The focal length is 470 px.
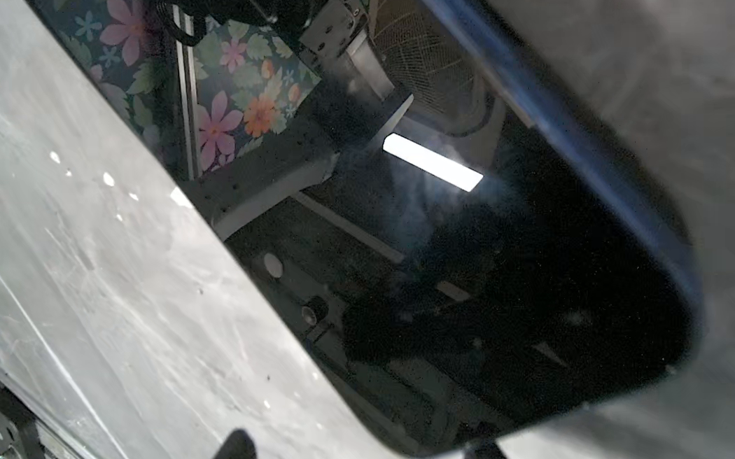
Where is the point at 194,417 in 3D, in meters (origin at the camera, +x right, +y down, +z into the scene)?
(-0.067, 0.067, 0.186)

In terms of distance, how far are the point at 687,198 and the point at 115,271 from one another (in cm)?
16.9

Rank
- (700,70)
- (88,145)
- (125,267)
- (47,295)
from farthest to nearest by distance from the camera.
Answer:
(47,295) > (125,267) > (88,145) > (700,70)

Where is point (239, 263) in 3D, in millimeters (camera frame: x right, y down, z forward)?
(-33, 8, 123)

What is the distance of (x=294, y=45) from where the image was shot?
8.6 cm

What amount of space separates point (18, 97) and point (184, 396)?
0.378ft

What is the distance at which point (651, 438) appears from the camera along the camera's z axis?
0.09 metres

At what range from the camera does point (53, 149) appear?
152mm

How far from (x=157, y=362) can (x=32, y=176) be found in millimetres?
80

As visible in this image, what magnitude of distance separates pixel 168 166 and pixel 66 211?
2.99 inches

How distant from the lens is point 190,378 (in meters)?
0.17

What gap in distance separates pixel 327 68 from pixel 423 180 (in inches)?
1.04

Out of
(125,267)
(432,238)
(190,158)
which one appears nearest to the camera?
(432,238)

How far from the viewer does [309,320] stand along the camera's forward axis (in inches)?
4.65

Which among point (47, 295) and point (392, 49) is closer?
point (392, 49)

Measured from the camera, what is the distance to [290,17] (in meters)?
0.08

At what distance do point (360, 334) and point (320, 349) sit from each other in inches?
0.59

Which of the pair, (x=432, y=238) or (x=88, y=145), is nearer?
(x=432, y=238)

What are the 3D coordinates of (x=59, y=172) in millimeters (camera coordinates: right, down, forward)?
(-106, -19, 157)

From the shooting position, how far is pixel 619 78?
0.07m

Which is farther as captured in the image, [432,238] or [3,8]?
[3,8]

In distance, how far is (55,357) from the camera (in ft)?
0.77

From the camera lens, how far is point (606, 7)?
6.5 cm
